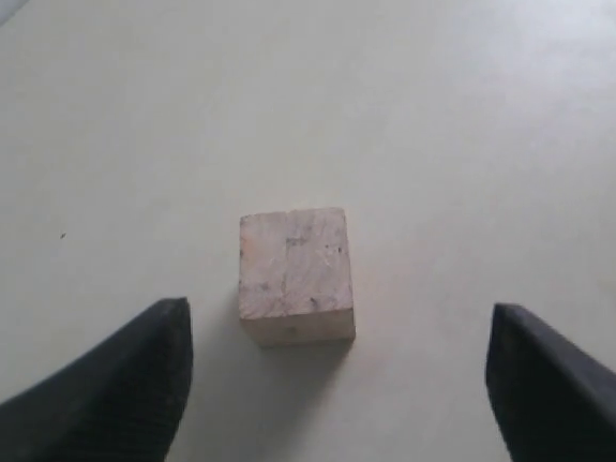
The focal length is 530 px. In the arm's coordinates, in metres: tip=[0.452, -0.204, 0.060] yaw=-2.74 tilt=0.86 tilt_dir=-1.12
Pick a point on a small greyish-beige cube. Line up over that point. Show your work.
Small greyish-beige cube: pixel (295, 265)
Where the gripper would land: (357, 397)
Gap right in the picture ~ -0.021 m
Gap up in the picture ~ 0.038 m
Picture right, in the arm's axes = (cos(yaw), sin(yaw)) = (cos(-2.74), sin(-2.74)) = (-0.920, -0.391)
Picture up, in the arm's axes = (-sin(yaw), cos(yaw)) = (0.391, -0.920)
Move = gap right * picture right + gap up * picture up = -0.021 * (-0.920, -0.391) + 0.038 * (0.391, -0.920) = (0.034, -0.027) m
Target = tip + move = (0.452, -0.204) + (0.034, -0.027) = (0.486, -0.231) m
Distance to move = sqrt(0.034**2 + (-0.027)**2) = 0.043 m
Lined up before the move (within 0.02 m)? 0.043 >= 0.02, so no
